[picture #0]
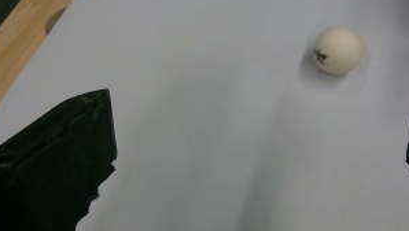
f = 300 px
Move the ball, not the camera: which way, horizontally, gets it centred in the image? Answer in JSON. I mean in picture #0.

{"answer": "left"}

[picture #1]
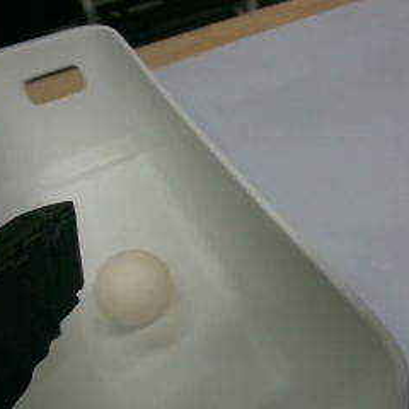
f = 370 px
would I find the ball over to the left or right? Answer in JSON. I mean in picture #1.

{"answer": "left"}

